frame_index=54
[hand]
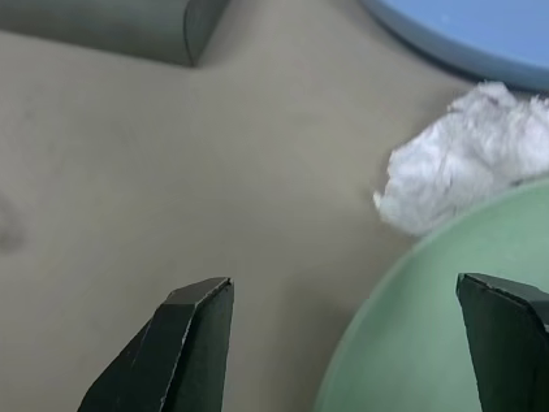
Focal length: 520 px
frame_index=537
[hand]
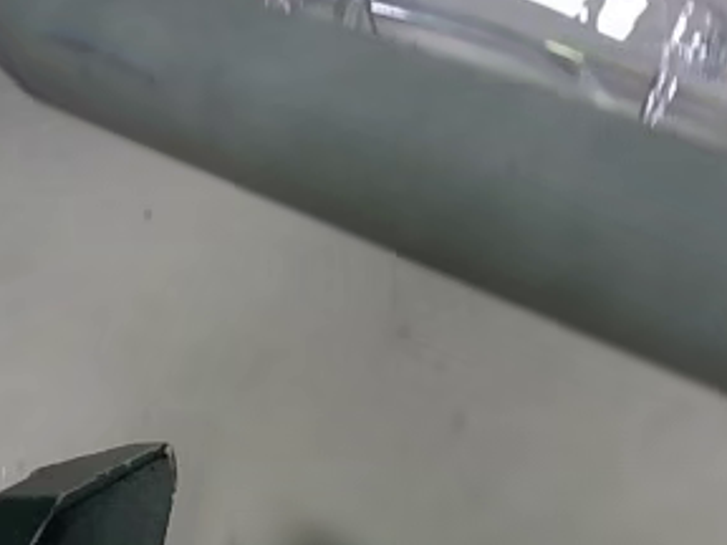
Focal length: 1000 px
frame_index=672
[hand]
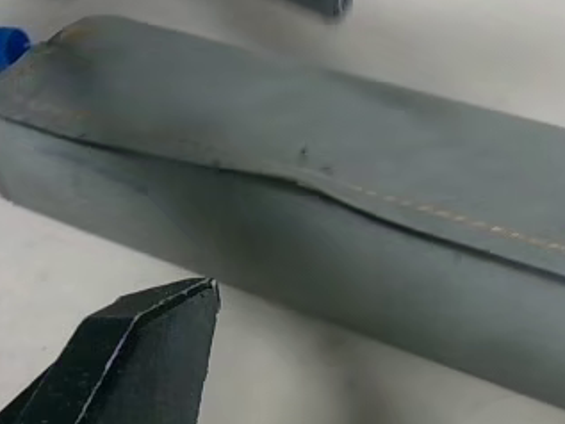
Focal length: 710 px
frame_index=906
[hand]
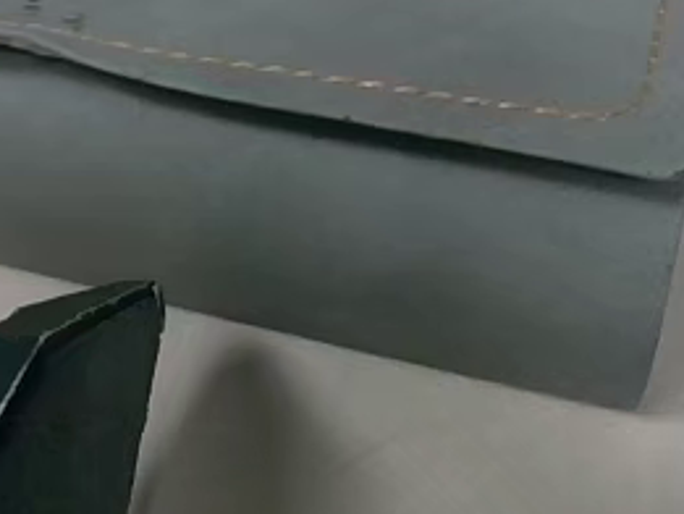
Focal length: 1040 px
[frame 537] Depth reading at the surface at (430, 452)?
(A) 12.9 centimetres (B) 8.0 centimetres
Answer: (A)
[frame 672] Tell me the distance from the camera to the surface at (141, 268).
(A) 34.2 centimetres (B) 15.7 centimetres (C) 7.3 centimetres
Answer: (B)
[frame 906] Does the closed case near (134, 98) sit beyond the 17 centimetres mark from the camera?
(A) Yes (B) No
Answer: (B)
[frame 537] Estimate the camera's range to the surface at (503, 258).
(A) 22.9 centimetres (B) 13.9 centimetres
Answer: (B)
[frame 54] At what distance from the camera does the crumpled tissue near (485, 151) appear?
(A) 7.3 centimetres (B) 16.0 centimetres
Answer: (B)
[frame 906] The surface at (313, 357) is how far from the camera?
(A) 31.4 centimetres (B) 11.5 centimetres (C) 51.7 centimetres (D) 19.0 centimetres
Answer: (B)
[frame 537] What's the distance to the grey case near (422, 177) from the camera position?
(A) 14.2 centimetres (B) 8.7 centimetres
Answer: (A)
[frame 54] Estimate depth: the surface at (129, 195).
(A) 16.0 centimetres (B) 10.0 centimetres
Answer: (A)
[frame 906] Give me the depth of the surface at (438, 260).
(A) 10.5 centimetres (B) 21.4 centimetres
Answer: (A)
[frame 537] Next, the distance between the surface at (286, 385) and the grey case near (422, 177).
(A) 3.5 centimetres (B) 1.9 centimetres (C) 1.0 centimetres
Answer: (A)
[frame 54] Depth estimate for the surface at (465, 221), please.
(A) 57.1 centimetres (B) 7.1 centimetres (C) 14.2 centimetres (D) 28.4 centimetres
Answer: (C)
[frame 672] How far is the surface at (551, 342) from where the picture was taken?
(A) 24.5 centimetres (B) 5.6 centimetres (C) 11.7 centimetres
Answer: (C)
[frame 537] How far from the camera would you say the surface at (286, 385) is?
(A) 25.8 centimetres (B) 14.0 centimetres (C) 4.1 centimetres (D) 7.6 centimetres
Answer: (B)
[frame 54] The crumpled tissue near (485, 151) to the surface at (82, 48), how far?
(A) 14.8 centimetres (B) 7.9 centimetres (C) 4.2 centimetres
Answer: (A)
